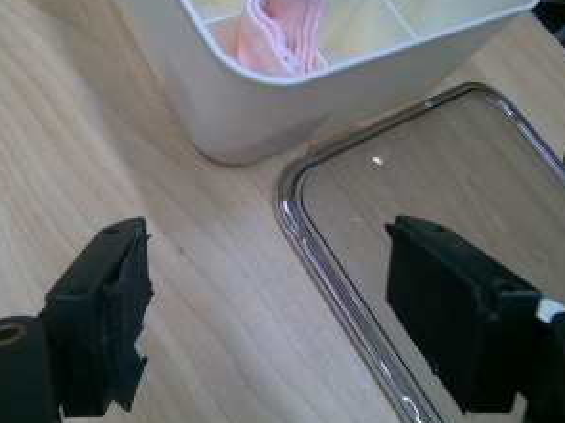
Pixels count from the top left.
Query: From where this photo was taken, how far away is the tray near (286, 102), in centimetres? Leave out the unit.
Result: 16.8
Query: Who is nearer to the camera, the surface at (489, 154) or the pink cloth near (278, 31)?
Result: pink cloth near (278, 31)
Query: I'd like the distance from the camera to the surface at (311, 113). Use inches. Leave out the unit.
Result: 7.7
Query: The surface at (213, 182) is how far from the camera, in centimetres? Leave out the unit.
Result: 21.5
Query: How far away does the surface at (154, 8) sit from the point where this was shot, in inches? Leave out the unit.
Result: 7.5
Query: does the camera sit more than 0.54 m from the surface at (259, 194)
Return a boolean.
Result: False
